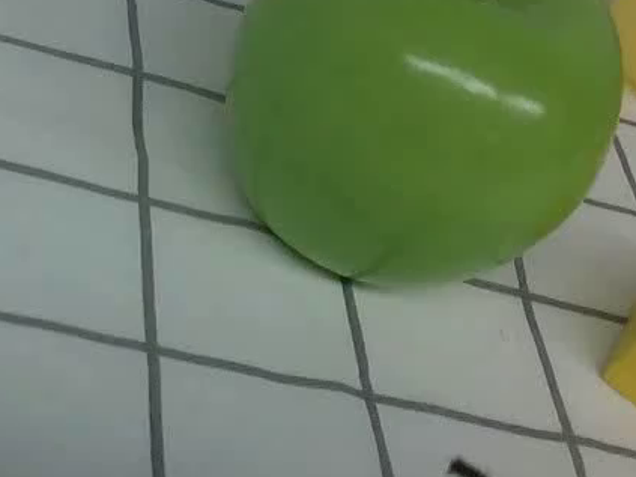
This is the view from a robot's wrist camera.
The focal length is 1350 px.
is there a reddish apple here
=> No
Now find how far the green apple at <423, 89> is from the spot at <131, 109>. Write "not visible" for anything that's not in the picture.
=> 3.0 in
